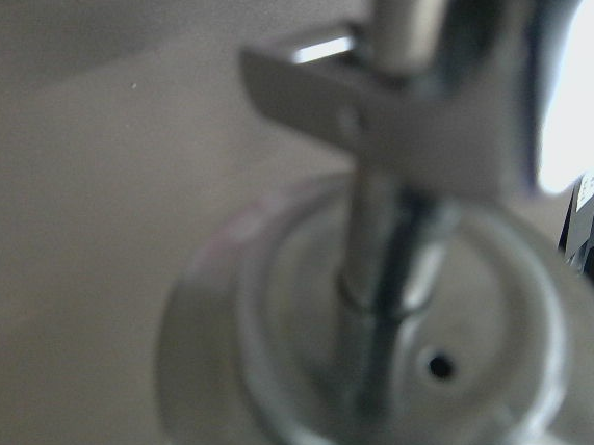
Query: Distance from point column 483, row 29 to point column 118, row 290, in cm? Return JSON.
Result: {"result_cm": 24.8}
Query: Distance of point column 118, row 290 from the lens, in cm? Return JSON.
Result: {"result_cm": 27.4}
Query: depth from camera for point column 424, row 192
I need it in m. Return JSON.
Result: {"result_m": 0.104}
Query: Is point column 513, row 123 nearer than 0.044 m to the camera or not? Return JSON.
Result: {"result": false}
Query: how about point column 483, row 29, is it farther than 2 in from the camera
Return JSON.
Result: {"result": true}
